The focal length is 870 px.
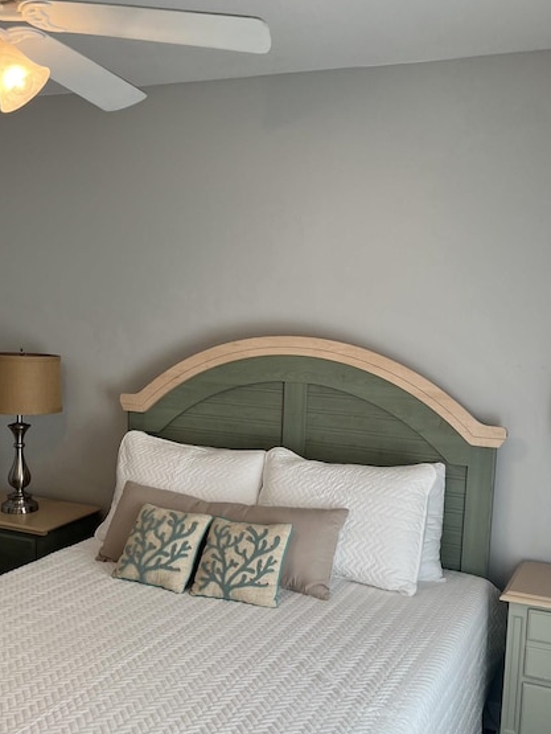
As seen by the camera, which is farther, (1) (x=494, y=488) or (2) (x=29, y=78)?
(1) (x=494, y=488)

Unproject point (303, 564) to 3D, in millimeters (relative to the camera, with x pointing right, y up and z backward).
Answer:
(90, -643, -2829)

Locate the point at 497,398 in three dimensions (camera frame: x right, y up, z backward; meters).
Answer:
(0.79, -0.11, -3.14)

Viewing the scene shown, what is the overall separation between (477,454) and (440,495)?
194 millimetres

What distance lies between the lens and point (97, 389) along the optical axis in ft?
12.6

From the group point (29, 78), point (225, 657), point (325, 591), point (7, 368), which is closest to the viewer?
point (29, 78)

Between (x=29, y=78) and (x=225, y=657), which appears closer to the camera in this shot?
(x=29, y=78)

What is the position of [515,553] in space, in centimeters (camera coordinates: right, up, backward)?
(86, -67, -313)

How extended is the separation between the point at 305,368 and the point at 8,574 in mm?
1309

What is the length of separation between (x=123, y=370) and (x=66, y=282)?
486 millimetres

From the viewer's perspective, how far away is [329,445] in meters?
3.32

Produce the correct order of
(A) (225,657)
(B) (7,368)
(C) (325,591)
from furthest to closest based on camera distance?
(B) (7,368)
(C) (325,591)
(A) (225,657)

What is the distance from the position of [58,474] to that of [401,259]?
1849 millimetres

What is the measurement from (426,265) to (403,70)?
699 mm

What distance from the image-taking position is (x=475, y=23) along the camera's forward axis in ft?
8.99

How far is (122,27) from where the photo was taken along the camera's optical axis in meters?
1.88

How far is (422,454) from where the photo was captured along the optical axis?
3175 millimetres

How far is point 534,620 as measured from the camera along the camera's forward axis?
2727mm

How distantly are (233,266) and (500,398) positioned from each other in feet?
3.86

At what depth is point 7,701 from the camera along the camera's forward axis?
2074 mm

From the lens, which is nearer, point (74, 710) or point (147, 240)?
point (74, 710)

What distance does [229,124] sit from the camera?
3.51 m

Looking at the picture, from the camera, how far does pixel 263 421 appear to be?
344 cm
